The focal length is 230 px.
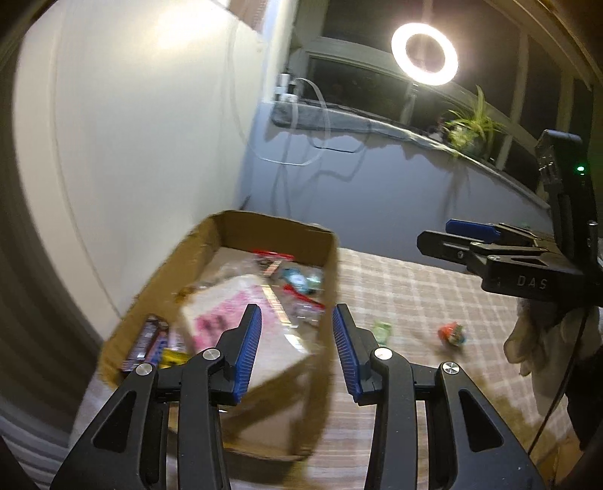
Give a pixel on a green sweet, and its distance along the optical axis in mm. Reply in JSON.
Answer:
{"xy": [383, 332], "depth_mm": 251}

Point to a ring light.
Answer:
(424, 53)

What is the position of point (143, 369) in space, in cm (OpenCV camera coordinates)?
(-5.6, 4.3, 6.2)

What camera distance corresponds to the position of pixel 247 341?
0.089 m

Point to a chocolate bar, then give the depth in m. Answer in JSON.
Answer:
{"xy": [145, 341], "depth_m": 0.156}

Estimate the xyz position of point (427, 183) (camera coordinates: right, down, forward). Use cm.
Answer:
(44.2, -22.7, 68.0)

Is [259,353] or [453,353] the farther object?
[453,353]

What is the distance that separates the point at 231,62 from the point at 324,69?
1080 mm

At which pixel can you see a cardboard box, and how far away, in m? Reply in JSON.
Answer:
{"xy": [271, 230], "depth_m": 0.311}

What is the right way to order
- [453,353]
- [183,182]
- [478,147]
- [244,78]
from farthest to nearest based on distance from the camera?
1. [478,147]
2. [244,78]
3. [183,182]
4. [453,353]

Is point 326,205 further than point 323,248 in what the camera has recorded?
Yes

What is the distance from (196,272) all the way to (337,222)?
2.032 feet

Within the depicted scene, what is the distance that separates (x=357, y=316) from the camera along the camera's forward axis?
273mm

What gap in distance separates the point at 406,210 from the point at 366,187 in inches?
6.85

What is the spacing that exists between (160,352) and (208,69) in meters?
0.397

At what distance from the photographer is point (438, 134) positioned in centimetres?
107.5

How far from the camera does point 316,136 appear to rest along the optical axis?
0.642m

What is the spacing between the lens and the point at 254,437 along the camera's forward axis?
0.465 feet

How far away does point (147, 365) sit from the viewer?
6.4cm

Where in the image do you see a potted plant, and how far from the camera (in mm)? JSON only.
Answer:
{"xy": [471, 128], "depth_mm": 543}

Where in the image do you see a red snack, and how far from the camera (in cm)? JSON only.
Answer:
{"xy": [452, 334], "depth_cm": 24.2}

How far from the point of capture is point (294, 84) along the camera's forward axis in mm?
698

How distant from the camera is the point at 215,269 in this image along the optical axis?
290mm
